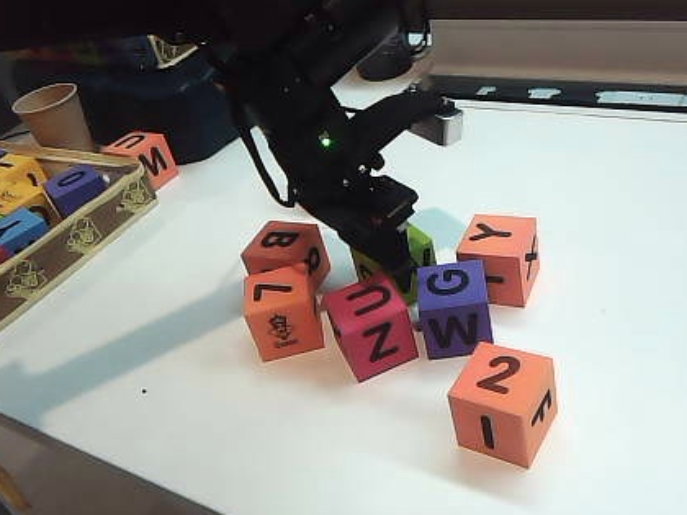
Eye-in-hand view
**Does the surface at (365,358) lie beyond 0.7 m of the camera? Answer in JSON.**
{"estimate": false}

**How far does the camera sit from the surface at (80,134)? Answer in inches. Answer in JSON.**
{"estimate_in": 37}

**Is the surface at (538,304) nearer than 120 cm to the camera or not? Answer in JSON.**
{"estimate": true}

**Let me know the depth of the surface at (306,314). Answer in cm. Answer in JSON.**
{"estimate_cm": 57}

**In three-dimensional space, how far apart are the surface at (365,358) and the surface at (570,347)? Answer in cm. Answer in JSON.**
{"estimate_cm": 15}

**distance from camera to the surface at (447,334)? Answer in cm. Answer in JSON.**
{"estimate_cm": 53}

